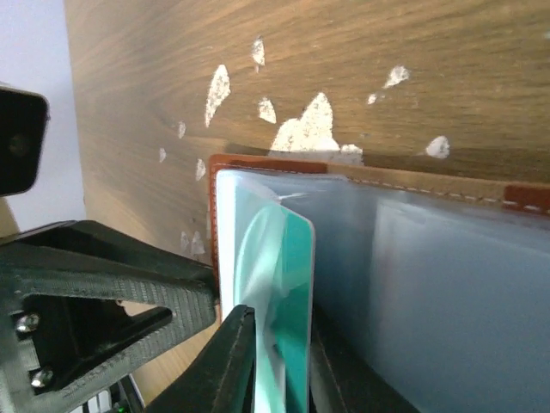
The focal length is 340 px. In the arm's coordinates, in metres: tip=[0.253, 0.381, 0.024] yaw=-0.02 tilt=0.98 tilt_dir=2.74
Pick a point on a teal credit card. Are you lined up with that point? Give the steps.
Teal credit card: pixel (273, 237)
Spot straight below the gripper: (278, 323)
Offset right in the image ≈ 0.000 m
Offset up in the image ≈ 0.025 m
Image right, in the arm's axes = (cos(yaw), sin(yaw)) = (cos(-0.02), sin(-0.02)) = (1.000, -0.020)
Image up, in the arm's axes = (-sin(yaw), cos(yaw)) = (0.020, 1.000)
Move = offset right × image right + offset up × image up = 0.000 × (1.000, -0.020) + 0.025 × (0.020, 1.000) = (0.001, 0.025) m
New position = tip + move = (0.253, 0.381) + (0.001, 0.025) = (0.254, 0.406) m
Distance to move = √(0.001² + 0.025²) = 0.025 m
Lined up (within 0.02 m)? 0.025 ≥ 0.02, so no
